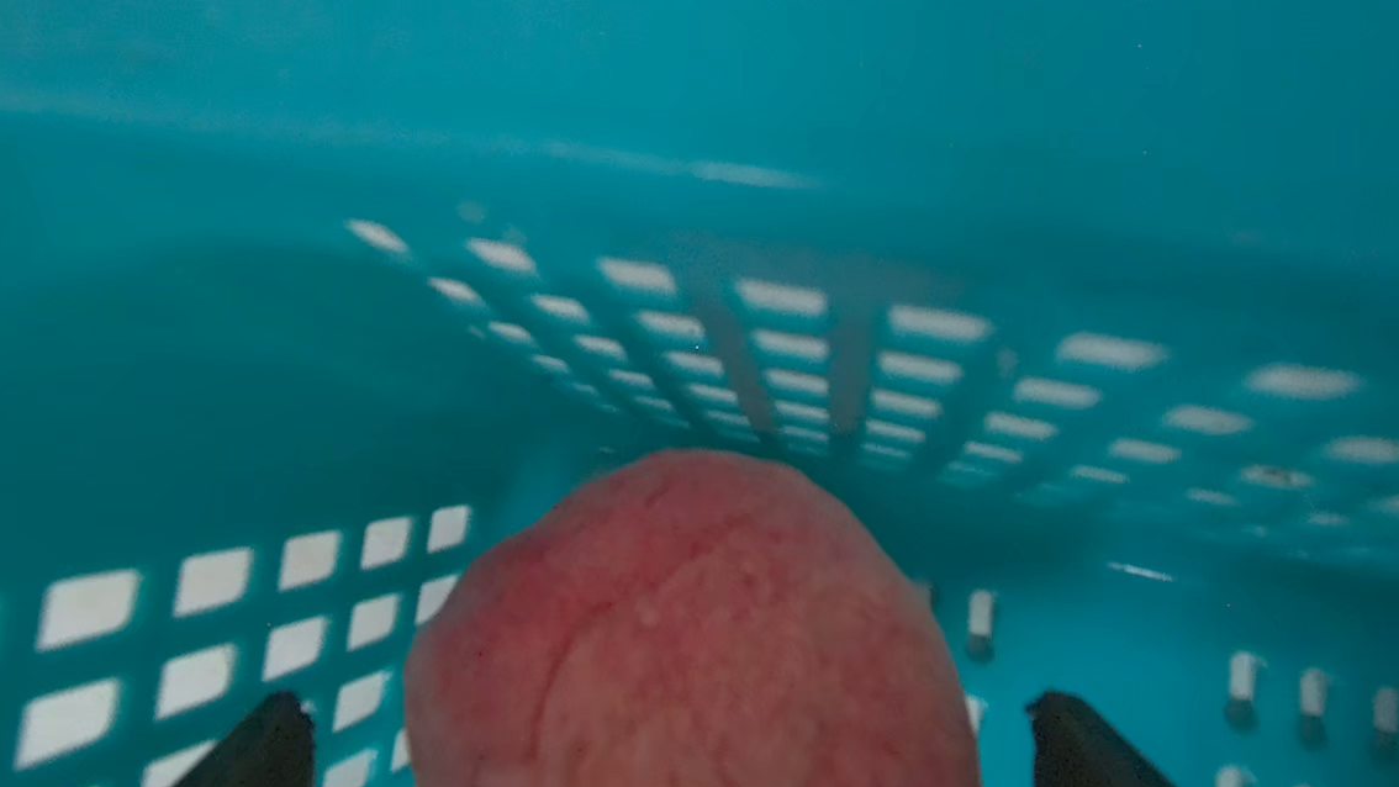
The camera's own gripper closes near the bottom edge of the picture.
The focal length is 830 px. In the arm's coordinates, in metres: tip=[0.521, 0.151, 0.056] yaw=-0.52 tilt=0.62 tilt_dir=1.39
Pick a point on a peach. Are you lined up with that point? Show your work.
Peach: at (695, 754)
Going straight down, the gripper lands at: (663, 744)
Error right in the image ≈ 0.007 m
Error up in the image ≈ 0.006 m
Image right, in the arm's axes = (cos(yaw), sin(yaw)) = (cos(-0.52), sin(-0.52)) = (0.868, -0.497)
Image up, in the arm's axes = (-sin(yaw), cos(yaw)) = (0.497, 0.868)
Move = error right × image right + error up × image up = 0.007 × (0.868, -0.497) + 0.006 × (0.497, 0.868) = (0.009, 0.002) m
Target = tip + move = (0.521, 0.151) + (0.009, 0.002) = (0.530, 0.153) m
Length of the move = √(0.009² + 0.002²) = 0.009 m
Lined up (within 0.02 m)? 0.009 < 0.02, so yes
